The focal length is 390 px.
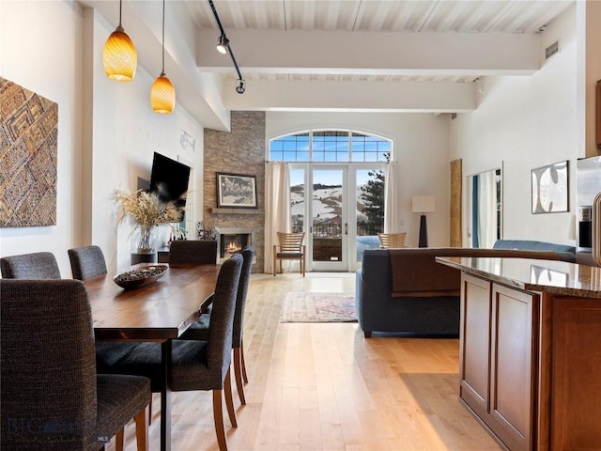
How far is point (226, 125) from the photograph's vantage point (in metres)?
7.47

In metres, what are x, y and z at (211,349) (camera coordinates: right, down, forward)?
(-0.40, 0.56, 1.75)

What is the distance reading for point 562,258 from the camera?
3.46m

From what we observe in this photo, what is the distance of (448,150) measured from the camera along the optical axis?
8469 mm

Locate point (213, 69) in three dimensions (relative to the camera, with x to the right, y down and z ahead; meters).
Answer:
(-1.15, -2.05, 5.15)

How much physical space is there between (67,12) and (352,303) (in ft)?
14.1

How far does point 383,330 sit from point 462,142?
213 inches

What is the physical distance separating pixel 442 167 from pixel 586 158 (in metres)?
5.28

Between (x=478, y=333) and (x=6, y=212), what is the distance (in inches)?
115

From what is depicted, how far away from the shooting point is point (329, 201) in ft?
27.9

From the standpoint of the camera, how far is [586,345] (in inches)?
63.1

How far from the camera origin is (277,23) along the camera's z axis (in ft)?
15.7

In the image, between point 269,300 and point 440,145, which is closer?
point 269,300

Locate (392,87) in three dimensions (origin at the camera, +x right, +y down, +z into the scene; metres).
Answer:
(1.62, -2.41, 6.84)

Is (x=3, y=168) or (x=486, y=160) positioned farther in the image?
(x=486, y=160)

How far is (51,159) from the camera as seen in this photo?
2.86 meters

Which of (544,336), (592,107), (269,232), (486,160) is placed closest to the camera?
(544,336)

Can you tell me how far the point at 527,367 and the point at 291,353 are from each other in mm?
2006

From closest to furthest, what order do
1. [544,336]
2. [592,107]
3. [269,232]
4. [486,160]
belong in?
[544,336]
[592,107]
[486,160]
[269,232]

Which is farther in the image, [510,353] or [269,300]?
[269,300]

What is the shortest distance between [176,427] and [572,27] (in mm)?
5602

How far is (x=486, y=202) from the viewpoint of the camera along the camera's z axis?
690cm

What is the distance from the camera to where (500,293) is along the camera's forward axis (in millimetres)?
1910
